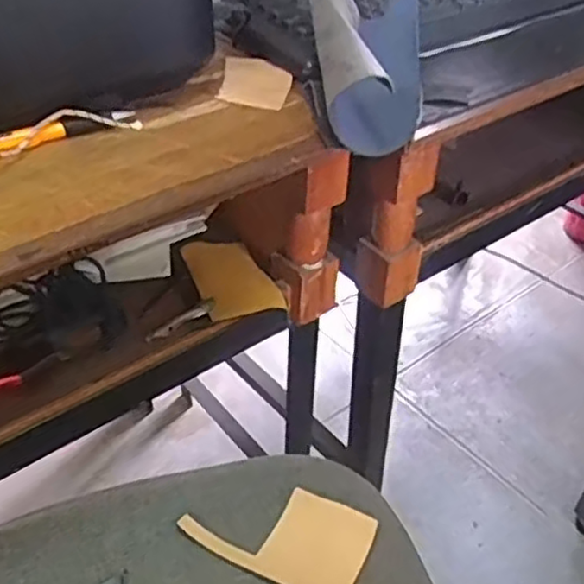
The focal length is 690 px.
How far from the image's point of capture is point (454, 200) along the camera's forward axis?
77.6 centimetres

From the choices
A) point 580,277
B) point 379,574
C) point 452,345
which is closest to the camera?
point 379,574

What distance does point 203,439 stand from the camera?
1.296 metres

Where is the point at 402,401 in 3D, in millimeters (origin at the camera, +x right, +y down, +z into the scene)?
(218, 216, 1354)

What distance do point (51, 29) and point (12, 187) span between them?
11.8cm

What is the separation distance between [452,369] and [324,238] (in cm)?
87.7

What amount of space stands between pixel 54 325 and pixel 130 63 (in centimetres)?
22.0

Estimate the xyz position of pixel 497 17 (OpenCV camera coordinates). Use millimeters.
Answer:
(205, -273, 701)

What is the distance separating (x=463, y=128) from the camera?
587mm

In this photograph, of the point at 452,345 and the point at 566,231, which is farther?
the point at 566,231

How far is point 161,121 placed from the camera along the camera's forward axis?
0.550 m

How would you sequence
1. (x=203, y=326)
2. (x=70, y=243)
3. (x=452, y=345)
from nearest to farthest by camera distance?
(x=70, y=243) < (x=203, y=326) < (x=452, y=345)

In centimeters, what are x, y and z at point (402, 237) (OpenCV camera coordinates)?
(10.2, -5.1, 64.4)

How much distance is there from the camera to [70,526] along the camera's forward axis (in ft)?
1.849

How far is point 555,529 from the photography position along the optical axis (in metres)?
1.126

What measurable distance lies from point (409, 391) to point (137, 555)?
2.962 ft

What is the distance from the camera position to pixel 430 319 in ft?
5.032

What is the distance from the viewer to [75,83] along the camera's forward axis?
52.5cm

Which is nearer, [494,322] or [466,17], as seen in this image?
[466,17]

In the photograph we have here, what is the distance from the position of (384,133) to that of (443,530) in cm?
79.6

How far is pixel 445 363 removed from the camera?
1428mm

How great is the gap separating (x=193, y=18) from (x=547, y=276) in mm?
1296

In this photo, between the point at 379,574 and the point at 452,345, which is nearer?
the point at 379,574
